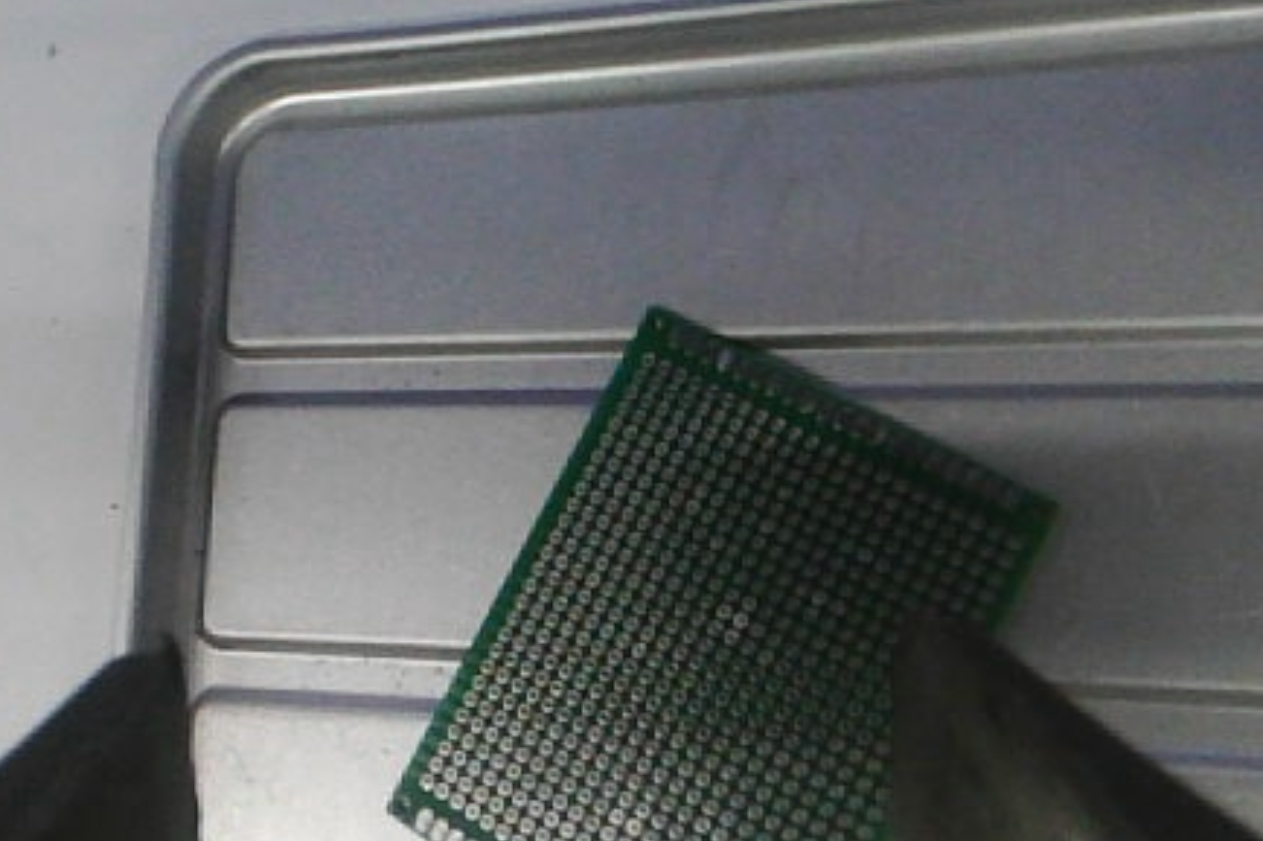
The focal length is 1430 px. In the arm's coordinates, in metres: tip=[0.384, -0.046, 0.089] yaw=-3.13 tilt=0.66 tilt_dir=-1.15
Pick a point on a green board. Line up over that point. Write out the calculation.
Green board: at (653, 758)
Where the gripper would land: (726, 726)
Offset right in the picture ~ -0.010 m
Offset up in the picture ~ -0.004 m
Picture right, in the arm's axes = (cos(yaw), sin(yaw)) = (cos(-3.13), sin(-3.13)) = (-1.000, -0.012)
Picture up, in the arm's axes = (-sin(yaw), cos(yaw)) = (0.012, -1.000)
Move = offset right * picture right + offset up * picture up = -0.010 * (-1.000, -0.012) + (-0.004) * (0.012, -1.000) = (0.010, 0.004) m
New position = tip + move = (0.384, -0.046) + (0.010, 0.004) = (0.394, -0.042) m
Distance to move = sqrt(0.010**2 + 0.004**2) = 0.011 m
Lined up already (within 0.02 m)? 0.011 < 0.02, so yes
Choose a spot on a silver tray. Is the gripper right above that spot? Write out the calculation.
Silver tray: at (1107, 213)
Where the gripper would land: (726, 726)
Offset right in the picture ~ 0.054 m
Offset up in the picture ~ 0.064 m
Picture right, in the arm's axes = (cos(yaw), sin(yaw)) = (cos(-3.13), sin(-3.13)) = (-1.000, -0.012)
Picture up, in the arm's axes = (-sin(yaw), cos(yaw)) = (0.012, -1.000)
Move = offset right * picture right + offset up * picture up = 0.054 * (-1.000, -0.012) + 0.064 * (0.012, -1.000) = (-0.053, -0.065) m
New position = tip + move = (0.384, -0.046) + (-0.053, -0.065) = (0.331, -0.111) m
Distance to move = sqrt((-0.053)**2 + (-0.065)**2) = 0.084 m
Lined up (within 0.02 m)? 0.084 >= 0.02, so no
